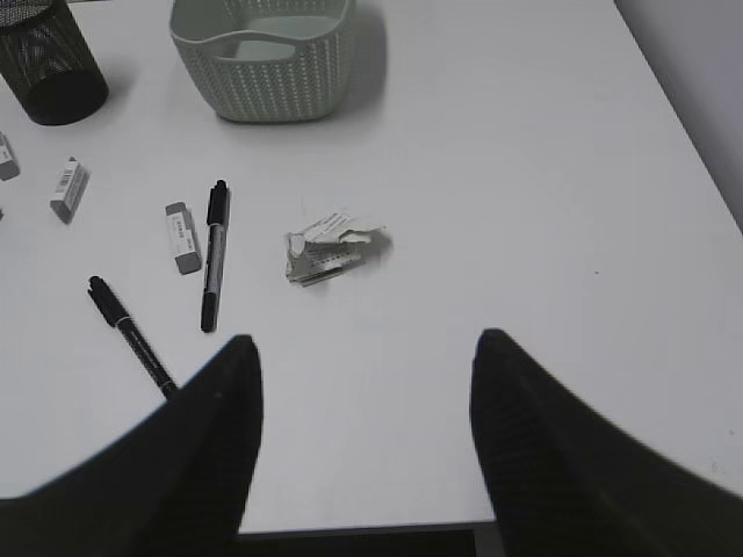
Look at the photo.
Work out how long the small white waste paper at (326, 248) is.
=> 7.2 cm
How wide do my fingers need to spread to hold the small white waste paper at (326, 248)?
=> 4.1 cm
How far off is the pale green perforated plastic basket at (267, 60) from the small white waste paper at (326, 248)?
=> 16.1 cm
